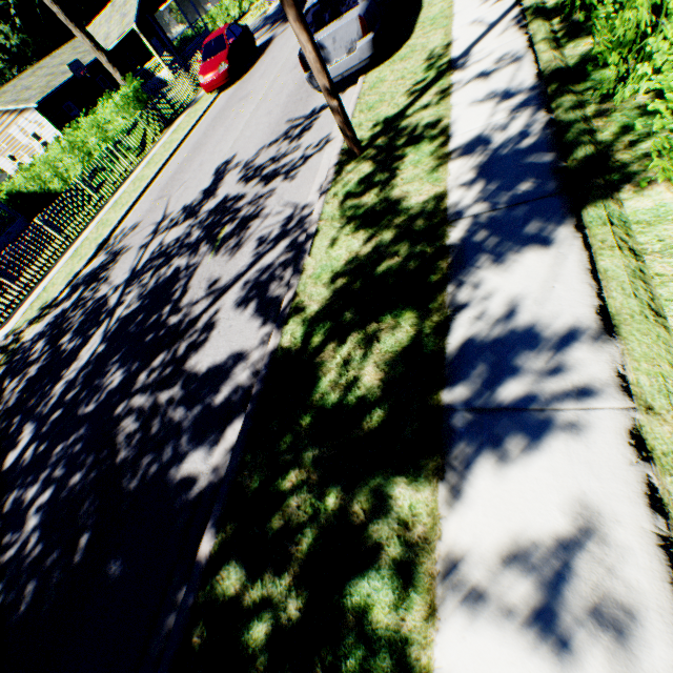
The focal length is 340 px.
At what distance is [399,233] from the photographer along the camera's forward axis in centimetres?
409

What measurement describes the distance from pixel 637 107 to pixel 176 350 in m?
6.49

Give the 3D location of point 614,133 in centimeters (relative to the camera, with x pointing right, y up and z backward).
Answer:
(290, 212, -351)

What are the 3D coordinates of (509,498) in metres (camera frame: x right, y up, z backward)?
(1.11, -1.04, -2.16)

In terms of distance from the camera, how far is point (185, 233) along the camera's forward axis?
25.9 ft

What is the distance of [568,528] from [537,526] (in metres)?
0.15

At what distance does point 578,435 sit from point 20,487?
288 inches

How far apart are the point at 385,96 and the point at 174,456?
23.7 ft

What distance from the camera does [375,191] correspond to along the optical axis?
4844 mm

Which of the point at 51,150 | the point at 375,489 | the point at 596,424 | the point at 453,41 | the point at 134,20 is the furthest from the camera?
the point at 134,20

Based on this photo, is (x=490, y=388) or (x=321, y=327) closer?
(x=490, y=388)

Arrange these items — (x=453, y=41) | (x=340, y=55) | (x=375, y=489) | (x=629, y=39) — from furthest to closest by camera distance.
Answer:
(x=340, y=55) > (x=453, y=41) > (x=629, y=39) > (x=375, y=489)

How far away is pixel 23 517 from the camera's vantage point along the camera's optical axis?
4719 mm

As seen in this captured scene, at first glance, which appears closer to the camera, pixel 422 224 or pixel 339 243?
pixel 422 224

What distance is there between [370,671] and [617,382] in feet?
7.82

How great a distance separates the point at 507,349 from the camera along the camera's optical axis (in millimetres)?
2693

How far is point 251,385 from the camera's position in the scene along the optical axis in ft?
13.2

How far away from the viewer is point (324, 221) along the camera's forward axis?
5.07 metres

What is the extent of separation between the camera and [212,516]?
3133mm

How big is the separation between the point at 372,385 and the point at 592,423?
5.29ft

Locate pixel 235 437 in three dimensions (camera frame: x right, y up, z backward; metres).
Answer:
(-1.12, -1.12, -3.70)

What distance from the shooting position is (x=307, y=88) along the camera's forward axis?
9.71 metres

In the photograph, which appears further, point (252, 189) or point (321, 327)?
point (252, 189)
